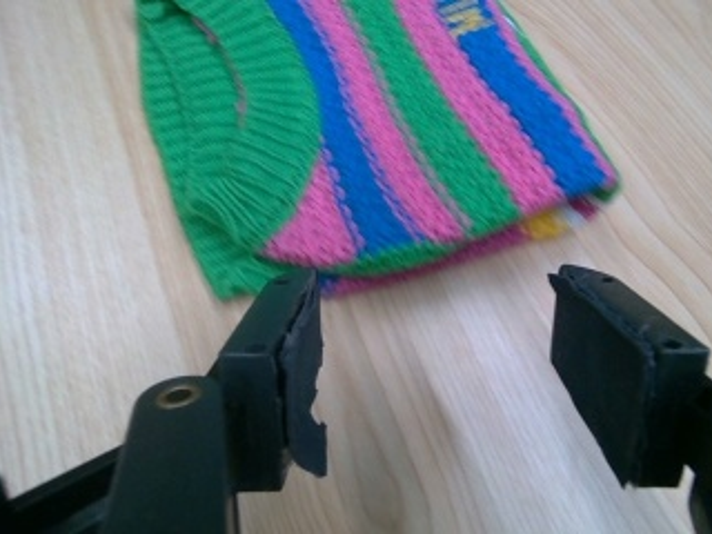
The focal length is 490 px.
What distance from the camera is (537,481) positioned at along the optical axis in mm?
127

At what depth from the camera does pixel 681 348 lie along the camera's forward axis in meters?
0.06

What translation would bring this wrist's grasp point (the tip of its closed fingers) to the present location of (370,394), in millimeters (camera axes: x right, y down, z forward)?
(-14, 29, 23)

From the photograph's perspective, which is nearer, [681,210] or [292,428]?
[292,428]

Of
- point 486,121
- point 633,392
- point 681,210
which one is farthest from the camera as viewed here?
point 681,210

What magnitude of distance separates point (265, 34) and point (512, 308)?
0.407 ft

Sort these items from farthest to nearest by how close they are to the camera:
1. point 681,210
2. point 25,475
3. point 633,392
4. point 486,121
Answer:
point 681,210 → point 486,121 → point 25,475 → point 633,392

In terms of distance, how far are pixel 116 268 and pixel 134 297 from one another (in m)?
0.01

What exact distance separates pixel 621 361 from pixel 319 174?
0.326 ft

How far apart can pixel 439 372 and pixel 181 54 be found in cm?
13.9

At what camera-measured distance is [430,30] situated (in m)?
0.16

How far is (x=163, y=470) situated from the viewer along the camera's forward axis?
0.05 meters

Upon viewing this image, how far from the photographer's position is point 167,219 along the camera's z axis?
0.15 m

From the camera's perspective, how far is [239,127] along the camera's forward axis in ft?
0.50

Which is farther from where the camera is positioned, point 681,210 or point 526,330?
point 681,210

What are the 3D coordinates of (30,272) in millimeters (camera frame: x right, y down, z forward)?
(-90, 2, 141)

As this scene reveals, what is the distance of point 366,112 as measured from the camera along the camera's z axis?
0.15 metres

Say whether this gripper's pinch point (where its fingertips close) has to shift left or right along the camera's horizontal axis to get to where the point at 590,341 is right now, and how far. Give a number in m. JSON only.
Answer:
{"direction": "right", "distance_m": 0.022}

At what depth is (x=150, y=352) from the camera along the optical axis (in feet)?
0.44

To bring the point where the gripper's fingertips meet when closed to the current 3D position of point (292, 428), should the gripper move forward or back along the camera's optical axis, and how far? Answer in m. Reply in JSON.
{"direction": "back", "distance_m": 0.037}

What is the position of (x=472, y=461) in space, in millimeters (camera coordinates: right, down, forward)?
(32, 53, 128)

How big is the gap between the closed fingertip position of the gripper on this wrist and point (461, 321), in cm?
3.8

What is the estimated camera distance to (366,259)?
13.3 centimetres

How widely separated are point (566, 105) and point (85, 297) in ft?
0.49

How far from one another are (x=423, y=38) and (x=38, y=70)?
0.13 meters

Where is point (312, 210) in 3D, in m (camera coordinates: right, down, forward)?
(-0.012, -0.016, 0.140)
